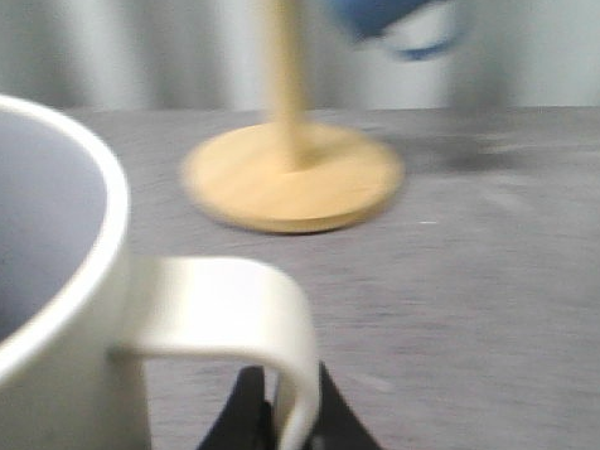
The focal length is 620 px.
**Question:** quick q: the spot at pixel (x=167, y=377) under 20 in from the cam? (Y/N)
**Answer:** Y

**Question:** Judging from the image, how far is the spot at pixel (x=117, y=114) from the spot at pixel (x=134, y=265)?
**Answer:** 17.9 in

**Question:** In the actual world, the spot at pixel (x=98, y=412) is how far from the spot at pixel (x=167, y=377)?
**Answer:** 7.2 in

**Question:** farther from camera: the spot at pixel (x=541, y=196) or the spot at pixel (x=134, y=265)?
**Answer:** The spot at pixel (x=541, y=196)

